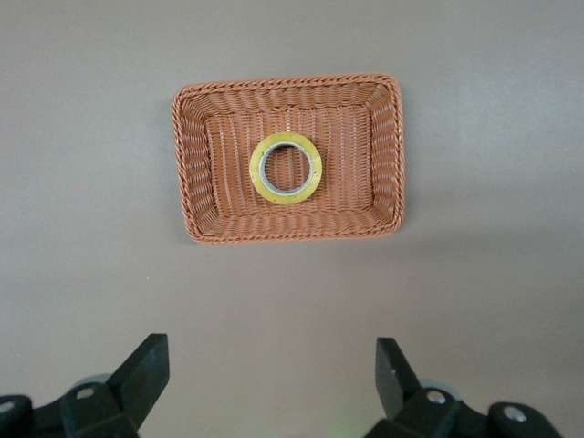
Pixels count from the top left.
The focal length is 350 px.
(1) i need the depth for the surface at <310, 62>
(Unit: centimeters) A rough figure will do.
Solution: approximately 57 cm
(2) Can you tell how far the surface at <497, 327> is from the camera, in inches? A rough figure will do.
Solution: approximately 25 in
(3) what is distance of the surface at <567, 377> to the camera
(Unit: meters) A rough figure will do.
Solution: approximately 0.64 m
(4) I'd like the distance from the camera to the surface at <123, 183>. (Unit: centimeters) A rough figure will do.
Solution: approximately 61 cm
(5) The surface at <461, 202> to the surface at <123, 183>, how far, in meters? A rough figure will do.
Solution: approximately 0.58 m
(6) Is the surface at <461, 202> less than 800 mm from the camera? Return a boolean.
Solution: true
